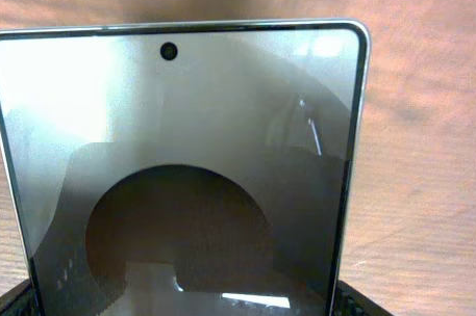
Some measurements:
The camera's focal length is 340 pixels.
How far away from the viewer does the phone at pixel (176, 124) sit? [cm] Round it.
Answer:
7cm
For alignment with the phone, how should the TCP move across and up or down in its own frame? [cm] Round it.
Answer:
left: 0cm / up: 5cm
